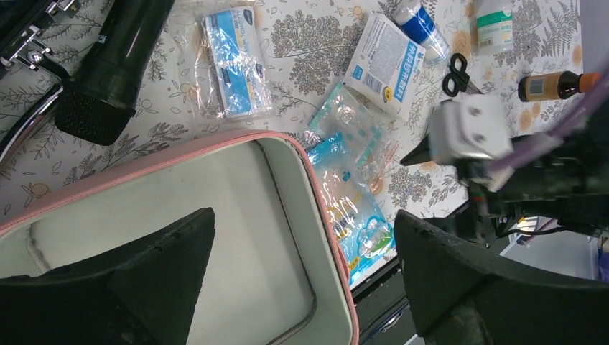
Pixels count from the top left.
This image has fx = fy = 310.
1. Which way does the white bottle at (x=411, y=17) have to go in the picture to reach the scissors? Up or down?
down
2. If the robot picked up the white bottle, which way would it have to carry it in the image to reach the packet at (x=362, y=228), down or up?
down
3. In the wrist camera image, does the packet need to be moved right or left to be at the scissors?
right
